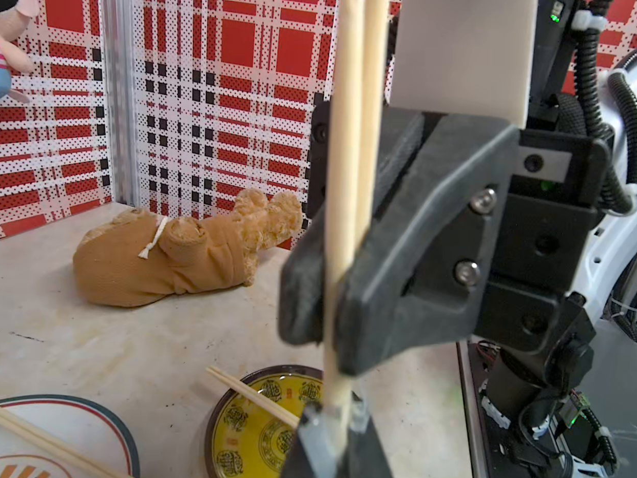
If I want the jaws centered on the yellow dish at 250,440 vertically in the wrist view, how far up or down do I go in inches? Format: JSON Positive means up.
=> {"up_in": -8.5}
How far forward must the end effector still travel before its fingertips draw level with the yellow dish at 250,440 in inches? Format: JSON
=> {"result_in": 5.2}
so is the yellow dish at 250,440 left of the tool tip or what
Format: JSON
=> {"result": true}
